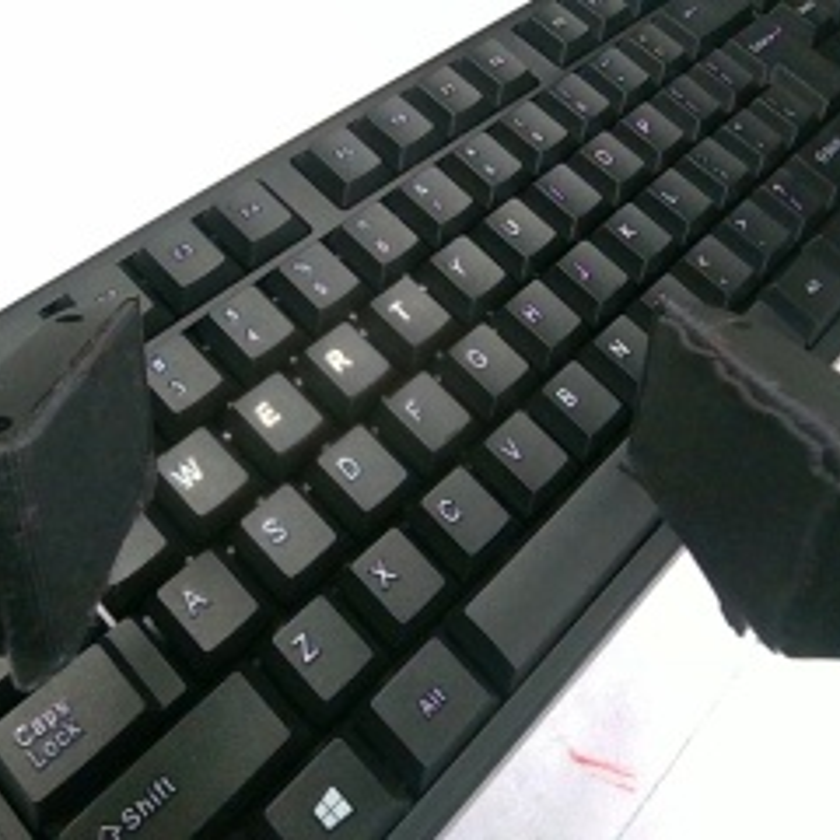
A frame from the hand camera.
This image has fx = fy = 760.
Set the gripper width for the key seen at 432,705: how wide is it?
A) 0.9cm
B) 2.0cm
C) 0.4cm
D) 4.3cm
Answer:
B
